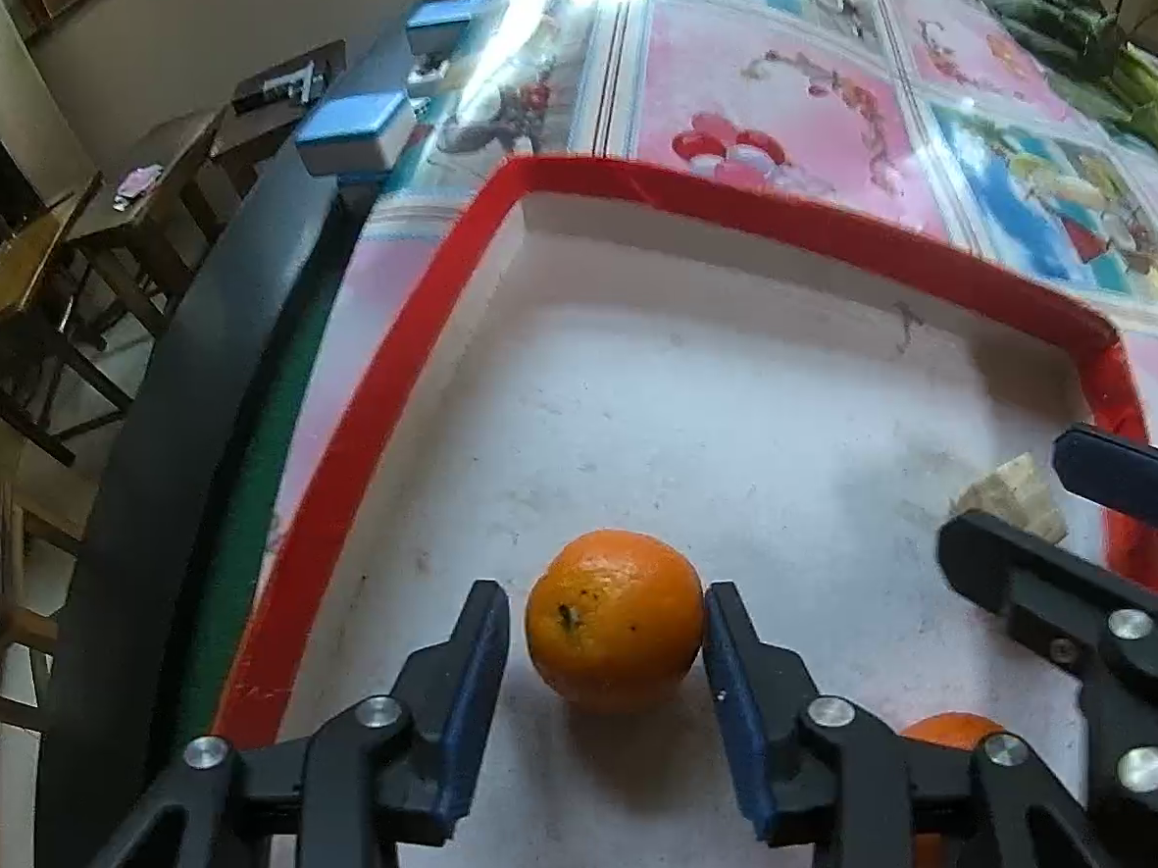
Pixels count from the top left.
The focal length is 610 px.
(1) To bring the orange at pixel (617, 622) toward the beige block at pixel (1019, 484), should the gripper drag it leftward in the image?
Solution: no
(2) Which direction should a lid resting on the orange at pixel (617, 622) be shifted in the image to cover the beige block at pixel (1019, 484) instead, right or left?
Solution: right
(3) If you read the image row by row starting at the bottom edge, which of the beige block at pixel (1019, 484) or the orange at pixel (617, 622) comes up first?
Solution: the orange
